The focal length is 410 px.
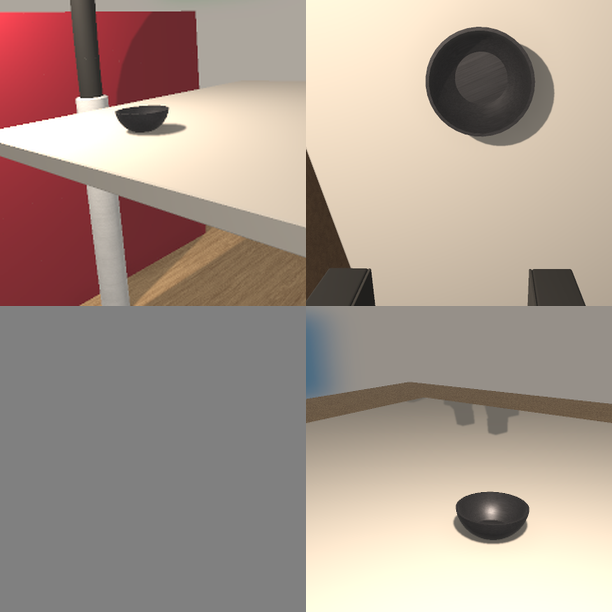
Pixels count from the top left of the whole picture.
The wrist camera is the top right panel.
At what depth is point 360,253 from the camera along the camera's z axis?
47.1 centimetres

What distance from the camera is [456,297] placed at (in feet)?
1.576

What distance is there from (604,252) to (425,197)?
0.207 m

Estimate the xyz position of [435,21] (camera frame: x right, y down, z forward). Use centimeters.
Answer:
(-2.2, -12.2, 38.5)

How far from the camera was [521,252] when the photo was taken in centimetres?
45.5

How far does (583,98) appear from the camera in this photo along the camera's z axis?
39.6 cm

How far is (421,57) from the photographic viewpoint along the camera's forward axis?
39.6 centimetres

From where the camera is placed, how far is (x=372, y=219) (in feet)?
1.495

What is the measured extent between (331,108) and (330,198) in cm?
9.9

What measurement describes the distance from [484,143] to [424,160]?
0.210ft

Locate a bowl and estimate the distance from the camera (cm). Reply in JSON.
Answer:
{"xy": [480, 82], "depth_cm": 39.5}

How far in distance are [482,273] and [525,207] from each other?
0.094 metres

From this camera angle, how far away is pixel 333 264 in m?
1.096

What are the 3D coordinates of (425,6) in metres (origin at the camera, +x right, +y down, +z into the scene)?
(-0.030, -0.134, 0.381)

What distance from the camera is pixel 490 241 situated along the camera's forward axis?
45.3 centimetres
